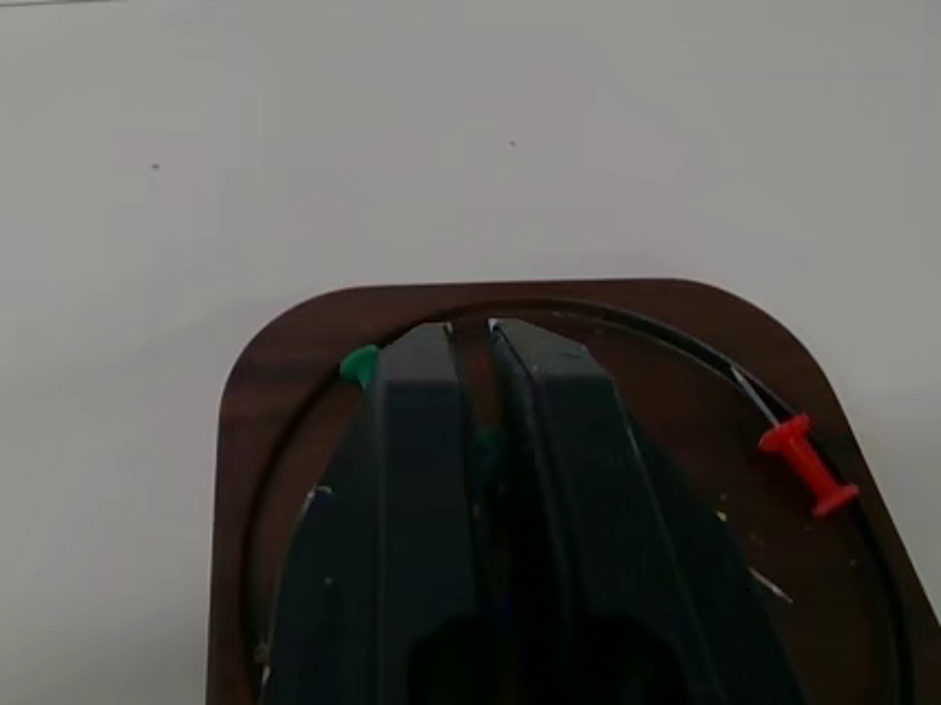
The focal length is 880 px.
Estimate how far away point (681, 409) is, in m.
0.139
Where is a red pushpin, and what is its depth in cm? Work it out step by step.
Location: (787, 438)
Opposite edges: (746, 378), (837, 509)
Size in pixels = sqrt((837 - 746)^2 + (509 - 378)^2) = 160 px
Physical size ≈ 2.3 cm
Distance = focal length * physical size / size in pixels = 880 * 2.3 / 160 = 12.6 cm
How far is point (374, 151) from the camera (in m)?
0.183
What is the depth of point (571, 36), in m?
0.212
